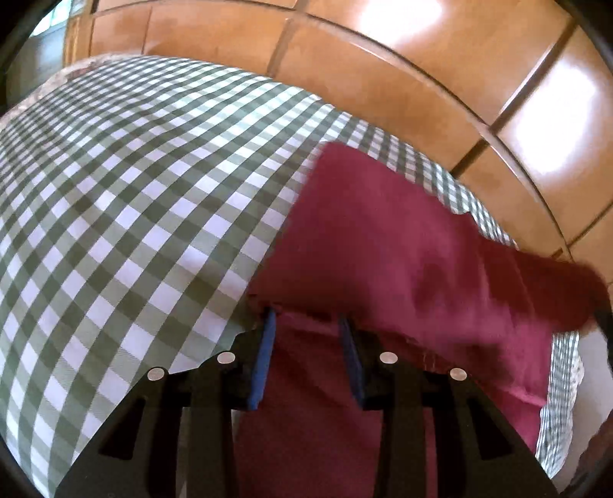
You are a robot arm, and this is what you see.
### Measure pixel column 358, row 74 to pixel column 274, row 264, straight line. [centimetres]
The distance is about 37.7 cm.

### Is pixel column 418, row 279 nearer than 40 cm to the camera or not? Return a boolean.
true

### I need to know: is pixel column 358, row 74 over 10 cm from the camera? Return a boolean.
true

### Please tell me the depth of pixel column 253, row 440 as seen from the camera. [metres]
0.092 m from the camera.

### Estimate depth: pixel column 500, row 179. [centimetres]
Pixel column 500, row 179 sits about 34.0 cm away.

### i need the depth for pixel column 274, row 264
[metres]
About 0.141 m.

